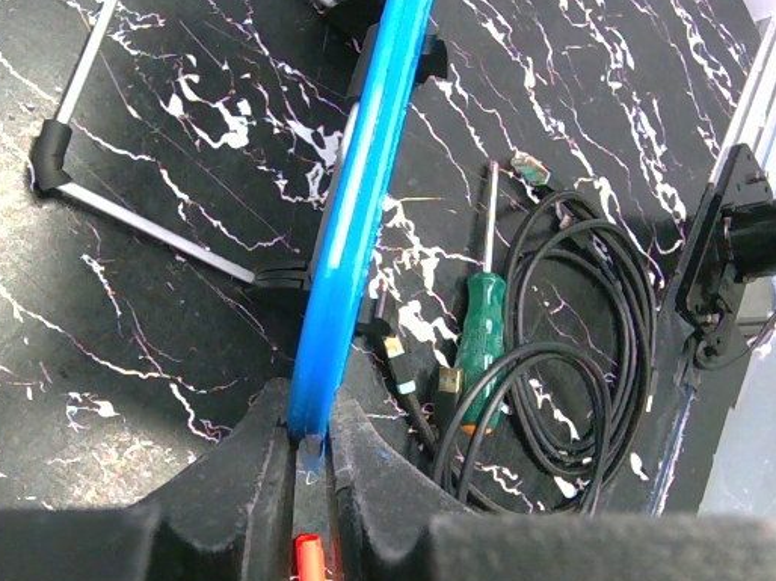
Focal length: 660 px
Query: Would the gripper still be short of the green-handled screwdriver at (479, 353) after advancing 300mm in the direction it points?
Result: no
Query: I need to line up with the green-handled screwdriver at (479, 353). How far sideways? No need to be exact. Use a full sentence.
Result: The lateral offset of the green-handled screwdriver at (479, 353) from the gripper fingertips is 9cm right.
